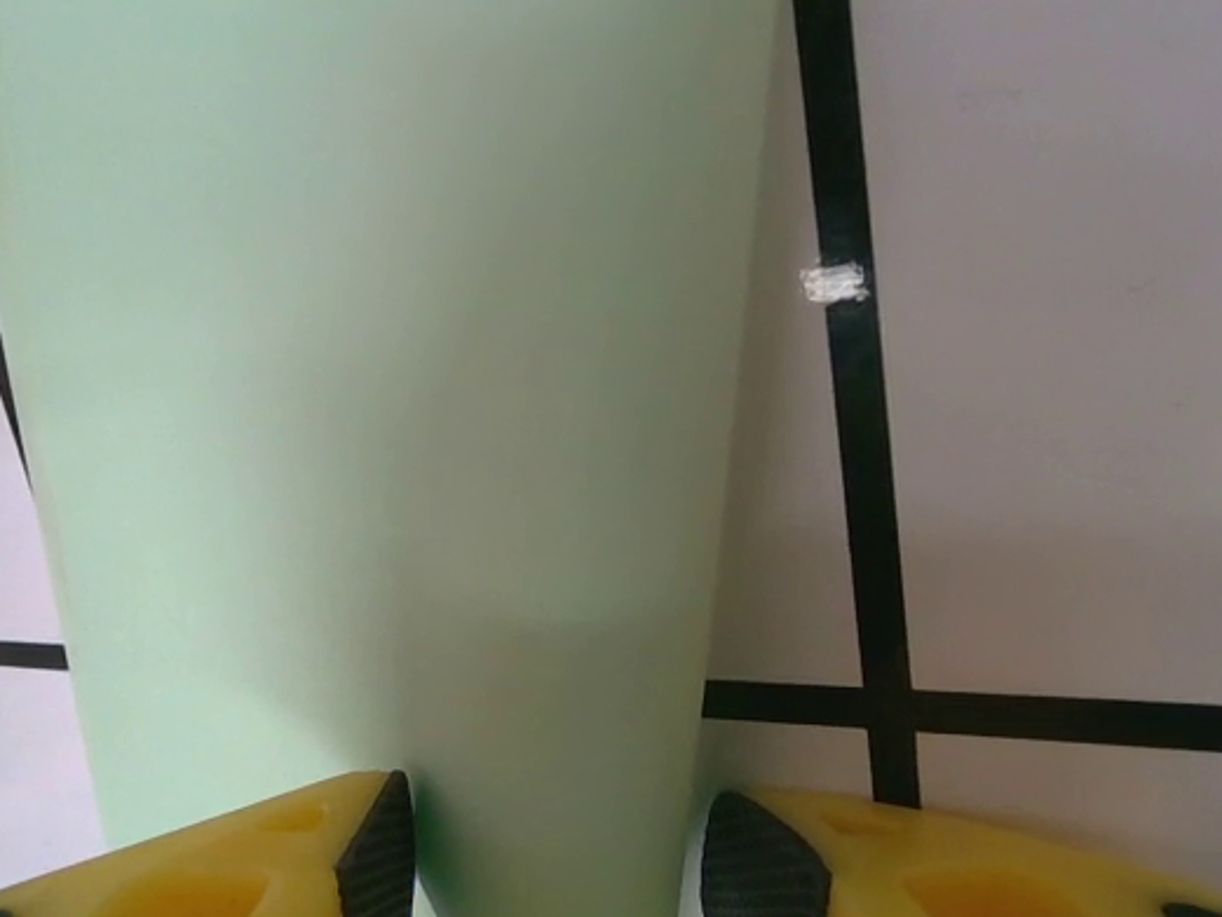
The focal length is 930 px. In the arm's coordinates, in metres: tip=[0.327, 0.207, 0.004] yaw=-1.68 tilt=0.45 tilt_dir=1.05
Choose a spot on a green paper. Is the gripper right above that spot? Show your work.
Green paper: pixel (367, 193)
Spot straight below the gripper: (582, 813)
Offset right in the image ≈ -0.018 m
Offset up in the image ≈ 0.060 m
Image right, in the arm's axes = (cos(yaw), sin(yaw)) = (cos(-1.68), sin(-1.68)) = (-0.109, -0.994)
Image up, in the arm's axes = (-sin(yaw), cos(yaw)) = (0.994, -0.109)
Move = offset right × image right + offset up × image up = -0.018 × (-0.109, -0.994) + 0.060 × (0.994, -0.109) = (0.062, 0.011) m
Target = tip + move = (0.327, 0.207) + (0.062, 0.011) = (0.389, 0.218) m
Length of the move = √(0.062² + 0.011²) = 0.063 m
Lined up (within 0.02 m)? 0.063 ≥ 0.02, so no
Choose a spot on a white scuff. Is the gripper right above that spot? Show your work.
White scuff: pixel (826, 284)
Spot straight below the gripper: (582, 813)
Offset right in the image ≈ 0.021 m
Offset up in the image ≈ 0.054 m
Image right, in the arm's axes = (cos(yaw), sin(yaw)) = (cos(-1.68), sin(-1.68)) = (-0.109, -0.994)
Image up, in the arm's axes = (-sin(yaw), cos(yaw)) = (0.994, -0.109)
Move = offset right × image right + offset up × image up = 0.021 × (-0.109, -0.994) + 0.054 × (0.994, -0.109) = (0.051, -0.027) m
Target = tip + move = (0.327, 0.207) + (0.051, -0.027) = (0.378, 0.180) m
Length of the move = √(0.051² + (-0.027)²) = 0.058 m
Lined up (within 0.02 m)? 0.058 ≥ 0.02, so no
